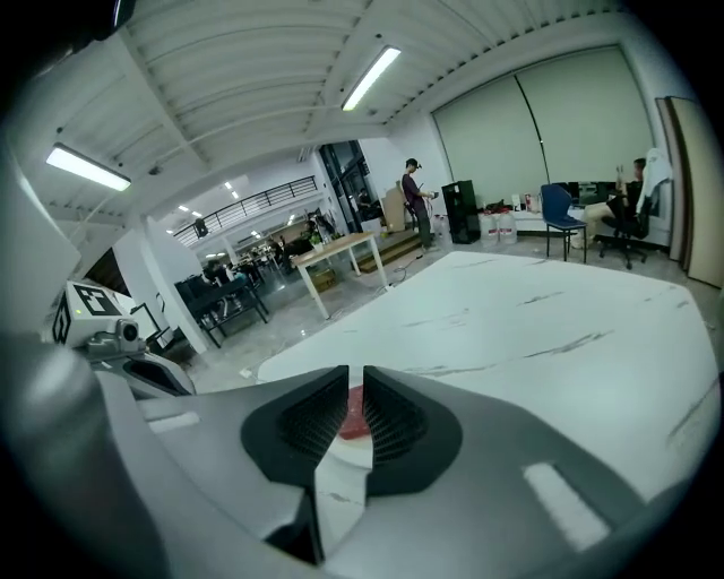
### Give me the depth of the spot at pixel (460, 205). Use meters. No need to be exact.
2.64 m.

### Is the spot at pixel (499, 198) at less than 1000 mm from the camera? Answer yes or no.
No.

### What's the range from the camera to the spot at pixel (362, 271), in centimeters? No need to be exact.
326 cm.

